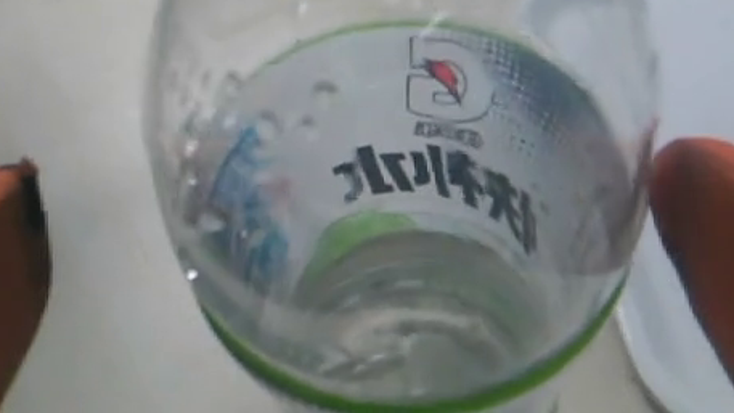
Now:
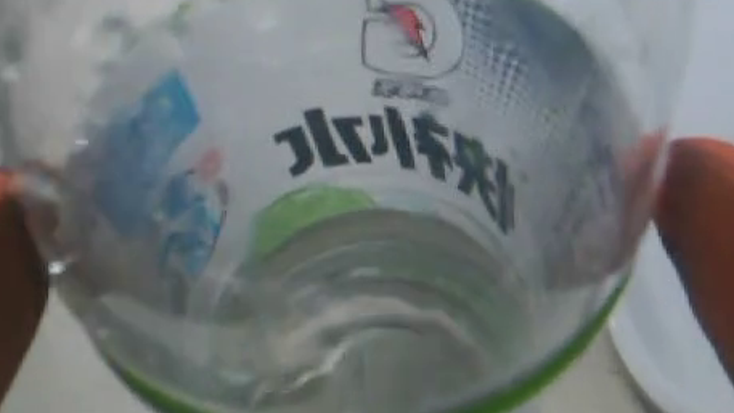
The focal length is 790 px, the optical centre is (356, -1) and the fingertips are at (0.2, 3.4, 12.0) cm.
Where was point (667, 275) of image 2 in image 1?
[669, 278]
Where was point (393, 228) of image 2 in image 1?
[431, 247]
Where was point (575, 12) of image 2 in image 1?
[579, 69]
